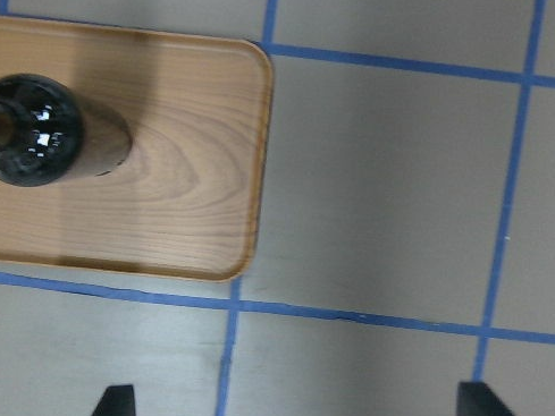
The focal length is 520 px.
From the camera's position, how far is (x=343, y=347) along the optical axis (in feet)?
1.680

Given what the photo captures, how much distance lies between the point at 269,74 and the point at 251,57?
2.3 centimetres

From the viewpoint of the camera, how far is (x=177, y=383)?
50.7cm

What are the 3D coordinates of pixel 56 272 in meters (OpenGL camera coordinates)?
(-0.211, -0.062, -0.491)

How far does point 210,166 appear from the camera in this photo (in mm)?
487

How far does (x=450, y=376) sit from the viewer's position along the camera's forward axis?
52.0cm

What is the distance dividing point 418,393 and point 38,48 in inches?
19.19

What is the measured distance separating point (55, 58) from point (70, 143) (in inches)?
7.87

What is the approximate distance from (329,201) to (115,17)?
0.856ft

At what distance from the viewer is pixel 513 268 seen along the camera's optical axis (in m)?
0.513

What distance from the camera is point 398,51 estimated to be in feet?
1.605

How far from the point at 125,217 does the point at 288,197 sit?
0.155m

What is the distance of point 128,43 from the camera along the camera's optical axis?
474mm

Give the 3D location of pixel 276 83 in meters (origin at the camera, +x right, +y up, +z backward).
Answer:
(-0.001, 0.116, -0.486)

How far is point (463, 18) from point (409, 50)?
5.7 cm

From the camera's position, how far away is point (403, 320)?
51.3cm

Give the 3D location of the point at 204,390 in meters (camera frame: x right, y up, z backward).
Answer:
(-0.071, -0.178, -0.509)

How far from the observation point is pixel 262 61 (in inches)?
18.86

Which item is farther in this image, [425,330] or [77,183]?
[425,330]

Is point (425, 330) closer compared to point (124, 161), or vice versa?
point (124, 161)
